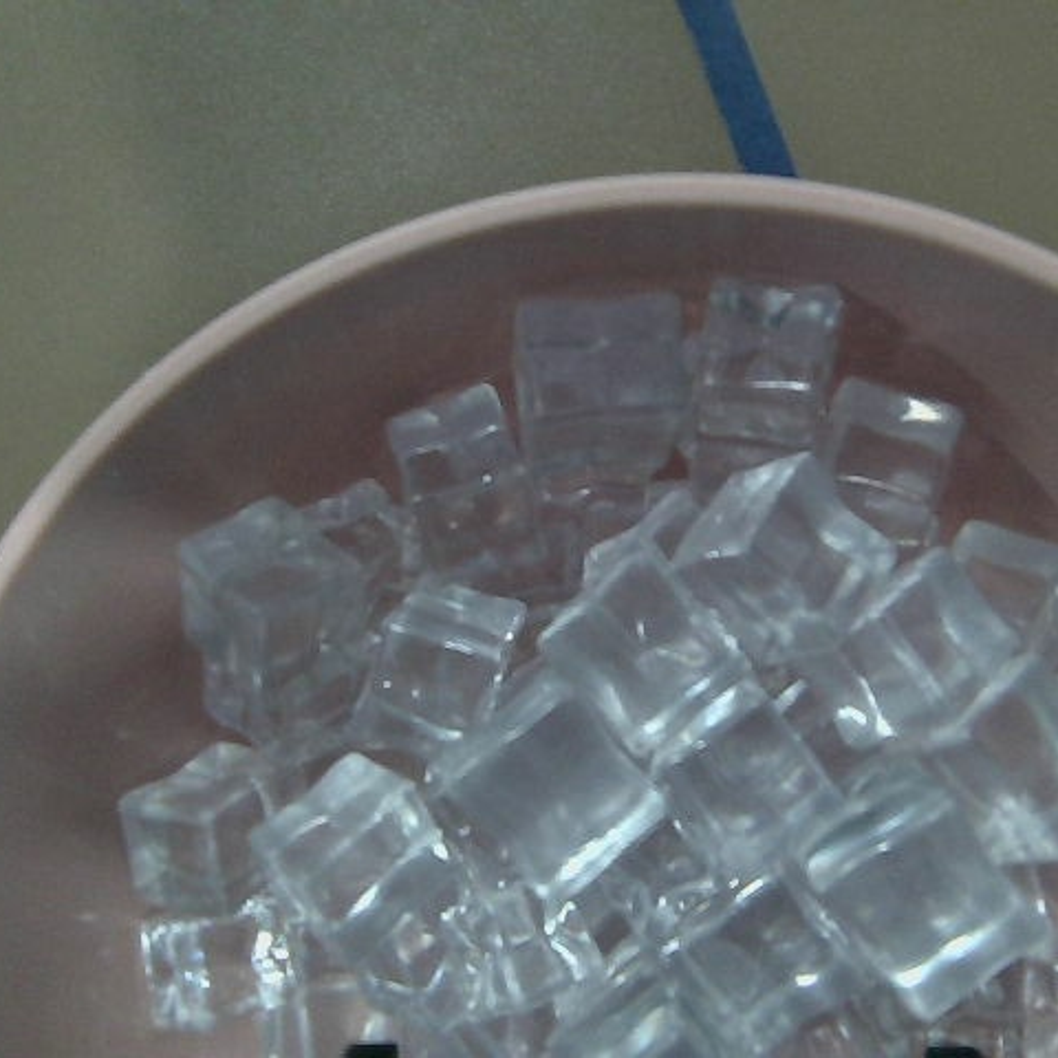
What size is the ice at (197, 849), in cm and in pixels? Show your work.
True size ≈ 2.5 cm
Edges: (197, 757), (197, 911)
Size in pixels = 911 − 757 = 154 px
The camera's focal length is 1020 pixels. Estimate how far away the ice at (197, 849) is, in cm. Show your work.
Depth = focal length × true size ÷ size in pixels = 1020 × 2.5 ÷ 154 = 16.6 cm
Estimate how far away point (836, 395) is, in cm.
15.4
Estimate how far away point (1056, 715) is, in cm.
15.2
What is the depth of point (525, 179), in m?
0.214
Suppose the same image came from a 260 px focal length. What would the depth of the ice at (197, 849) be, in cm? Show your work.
Depth = focal length × true size ÷ size in pixels = 260 × 2.5 ÷ 154 = 4.2 cm
